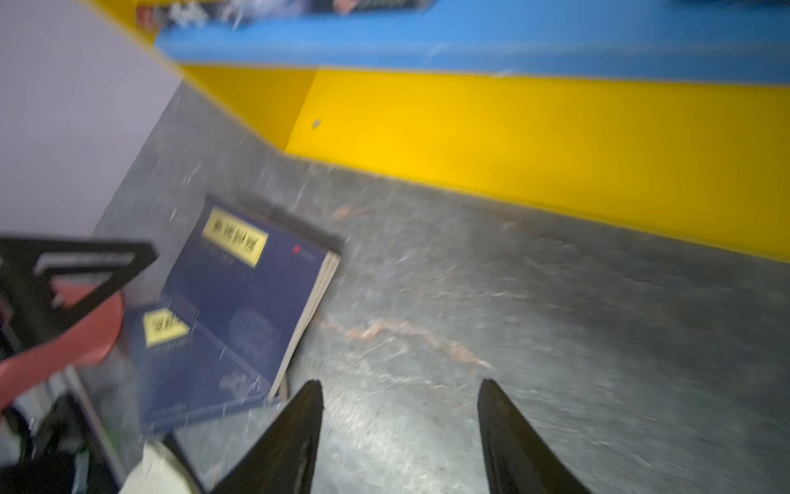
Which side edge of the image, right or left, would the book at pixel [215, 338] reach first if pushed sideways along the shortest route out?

left

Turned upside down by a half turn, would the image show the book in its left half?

no

